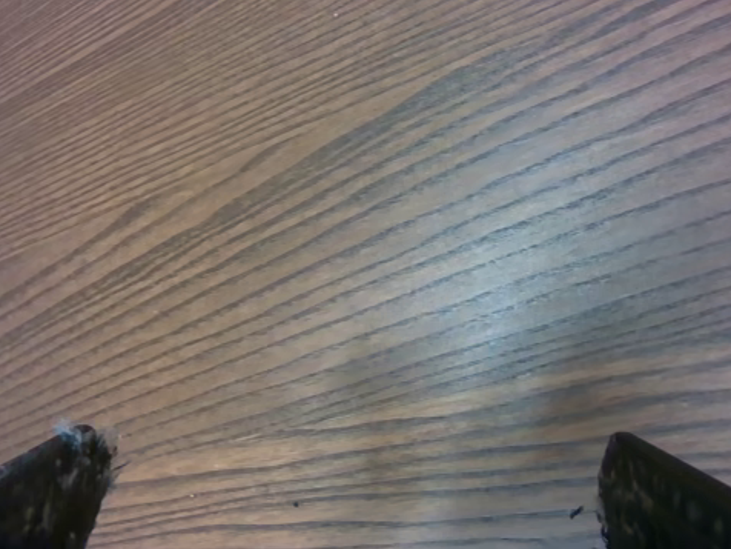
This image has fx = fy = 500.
- 3D distance between pixel x=14, y=236 and pixel x=34, y=53: 10.8cm
- sensor-to-pixel x=117, y=117 distance: 25.5cm
- additional distance pixel x=34, y=53 beyond pixel x=240, y=434: 7.5cm
- depth to pixel x=429, y=374: 18.5cm
- depth to pixel x=561, y=491: 16.6cm
- pixel x=487, y=302 depth value: 18.1cm
- pixel x=240, y=434 ↔ pixel x=487, y=302 distance: 11.6cm
